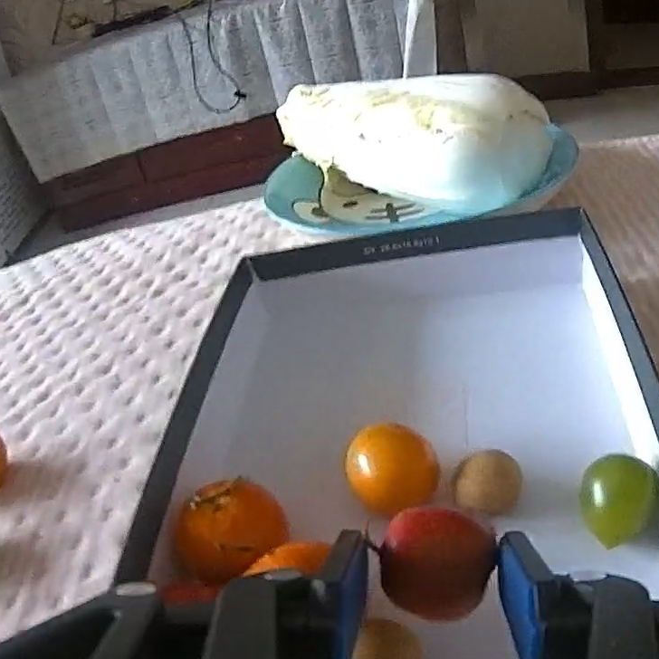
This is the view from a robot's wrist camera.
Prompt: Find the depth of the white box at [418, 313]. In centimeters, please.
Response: approx. 32.9 centimeters

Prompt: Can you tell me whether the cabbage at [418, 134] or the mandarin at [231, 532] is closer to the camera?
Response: the mandarin

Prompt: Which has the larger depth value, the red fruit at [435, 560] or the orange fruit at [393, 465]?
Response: the orange fruit

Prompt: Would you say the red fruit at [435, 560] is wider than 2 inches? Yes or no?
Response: no

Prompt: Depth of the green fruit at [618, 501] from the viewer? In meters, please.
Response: approx. 0.203 meters

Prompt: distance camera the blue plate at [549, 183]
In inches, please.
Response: approx. 14.8 inches

